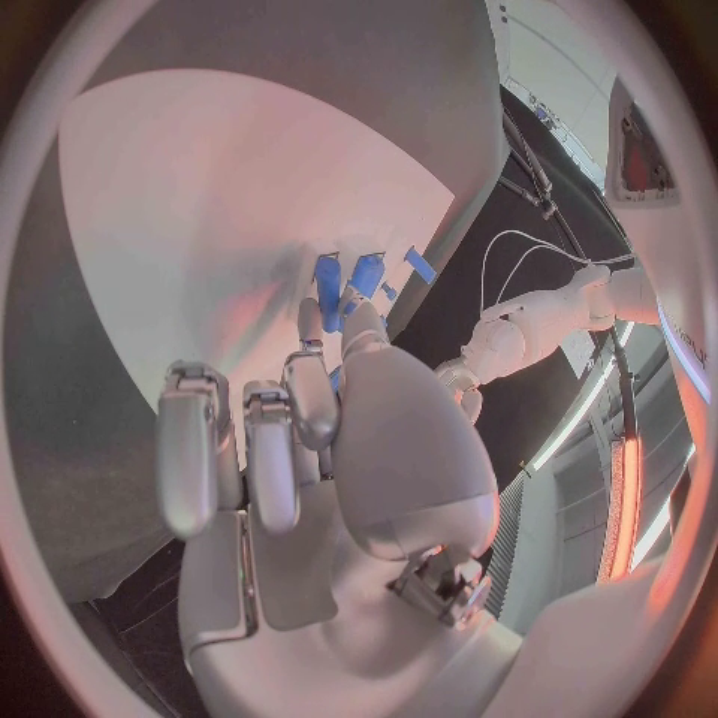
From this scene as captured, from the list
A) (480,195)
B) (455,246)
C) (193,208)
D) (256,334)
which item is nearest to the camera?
(193,208)

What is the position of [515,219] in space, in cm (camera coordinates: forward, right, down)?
(48.2, 55.2, -37.7)

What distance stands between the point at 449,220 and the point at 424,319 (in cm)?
48.1

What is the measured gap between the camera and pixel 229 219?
0.069 m

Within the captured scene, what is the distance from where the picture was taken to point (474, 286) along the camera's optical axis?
628 mm

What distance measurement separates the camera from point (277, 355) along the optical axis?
17.0 cm

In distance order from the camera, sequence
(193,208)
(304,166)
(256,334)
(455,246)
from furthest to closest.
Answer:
(455,246) > (256,334) > (304,166) > (193,208)

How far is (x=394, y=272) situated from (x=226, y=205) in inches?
8.89

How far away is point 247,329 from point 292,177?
0.260ft

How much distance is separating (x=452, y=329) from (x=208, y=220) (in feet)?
2.655

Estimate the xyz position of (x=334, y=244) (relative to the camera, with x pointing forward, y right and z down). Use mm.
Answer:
(134, -12, -65)

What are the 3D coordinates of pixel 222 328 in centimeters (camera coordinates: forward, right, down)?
(10.2, -7.5, -1.4)

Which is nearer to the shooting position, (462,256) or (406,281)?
(406,281)

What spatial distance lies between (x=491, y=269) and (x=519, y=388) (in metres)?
0.584

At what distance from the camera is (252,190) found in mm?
68

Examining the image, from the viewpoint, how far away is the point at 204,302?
0.272 feet

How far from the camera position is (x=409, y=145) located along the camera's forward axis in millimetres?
118

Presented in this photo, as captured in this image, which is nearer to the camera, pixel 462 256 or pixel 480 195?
pixel 480 195

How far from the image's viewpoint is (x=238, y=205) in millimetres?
68

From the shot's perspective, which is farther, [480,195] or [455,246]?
[455,246]

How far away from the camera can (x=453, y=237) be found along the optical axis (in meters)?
0.457

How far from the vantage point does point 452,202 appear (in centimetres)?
27.0

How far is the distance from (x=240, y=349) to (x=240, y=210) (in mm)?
78
